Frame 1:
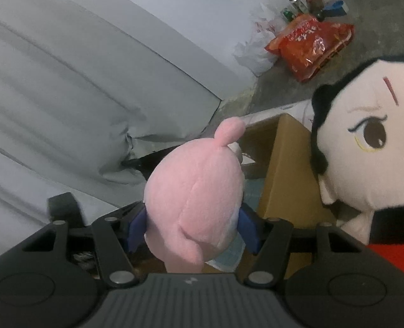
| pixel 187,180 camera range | 12.2 centimeters |
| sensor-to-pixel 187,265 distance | 11.4 centimeters |
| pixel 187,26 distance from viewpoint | 133.0 centimeters |
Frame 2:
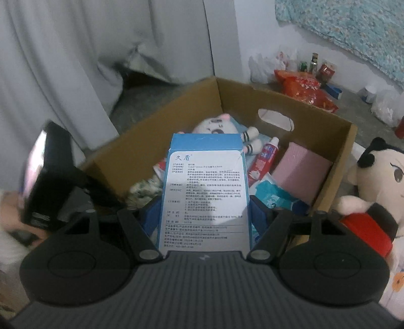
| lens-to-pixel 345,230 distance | 6.6 centimeters |
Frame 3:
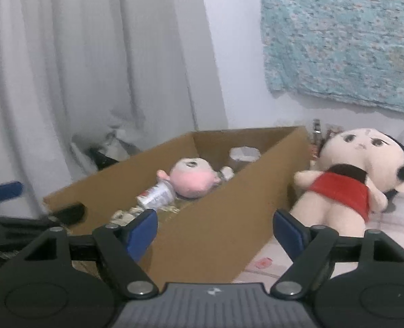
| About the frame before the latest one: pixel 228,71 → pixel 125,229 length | 133.0 centimeters |
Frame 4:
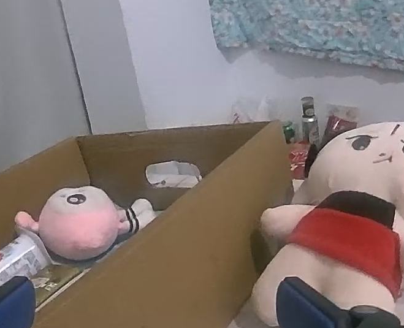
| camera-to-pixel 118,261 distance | 21.8 centimeters |
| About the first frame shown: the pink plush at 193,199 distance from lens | 11.9 centimeters |
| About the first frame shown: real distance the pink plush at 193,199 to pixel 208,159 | 2.3 centimeters |
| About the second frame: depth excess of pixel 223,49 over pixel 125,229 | 102.0 centimeters |
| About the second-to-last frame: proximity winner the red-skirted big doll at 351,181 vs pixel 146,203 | the red-skirted big doll at 351,181 |
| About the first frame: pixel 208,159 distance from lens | 12.6 centimeters |
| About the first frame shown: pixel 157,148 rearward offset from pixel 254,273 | 149.9 centimeters |
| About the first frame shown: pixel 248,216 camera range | 11.8 centimeters |
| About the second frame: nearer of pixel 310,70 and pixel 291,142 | pixel 291,142 |
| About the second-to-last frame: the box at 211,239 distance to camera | 21.8 centimeters |
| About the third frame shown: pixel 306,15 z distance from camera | 127.7 centimeters |
